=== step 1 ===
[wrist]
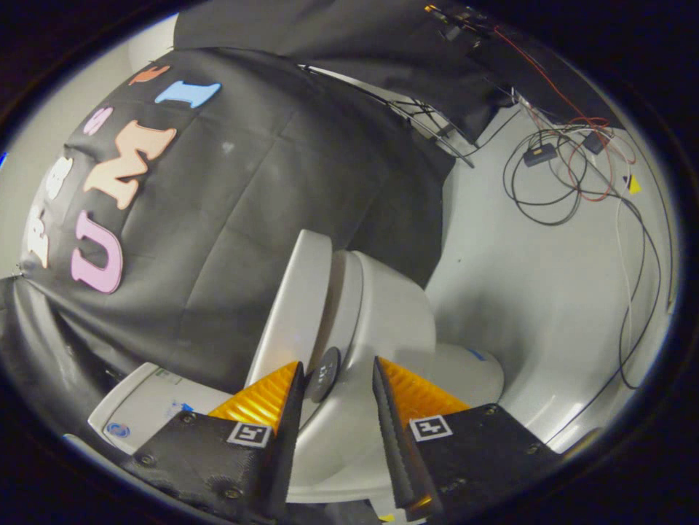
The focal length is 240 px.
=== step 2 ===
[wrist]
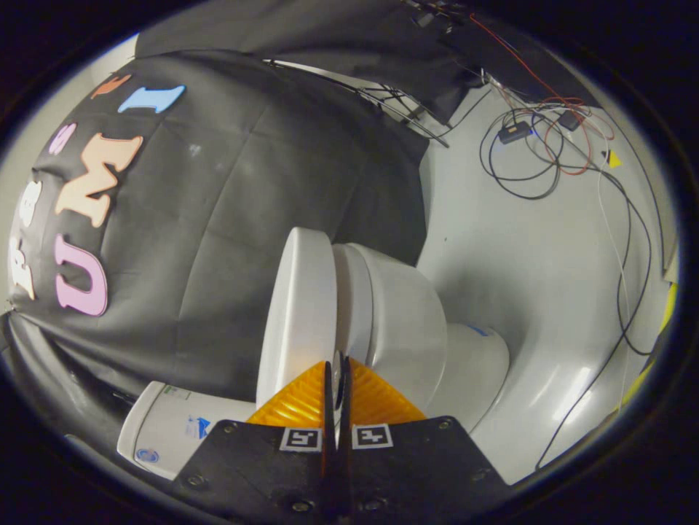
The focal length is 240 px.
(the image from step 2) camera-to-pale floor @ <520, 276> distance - 437 millimetres.
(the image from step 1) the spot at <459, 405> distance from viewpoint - 79 millimetres.
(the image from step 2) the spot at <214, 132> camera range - 556 millimetres.
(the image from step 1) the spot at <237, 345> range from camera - 690 millimetres.
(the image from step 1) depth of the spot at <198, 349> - 657 millimetres.
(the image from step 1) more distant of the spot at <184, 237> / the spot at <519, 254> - The spot at <184, 237>.
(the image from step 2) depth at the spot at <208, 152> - 566 millimetres.
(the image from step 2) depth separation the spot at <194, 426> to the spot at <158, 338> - 301 millimetres.
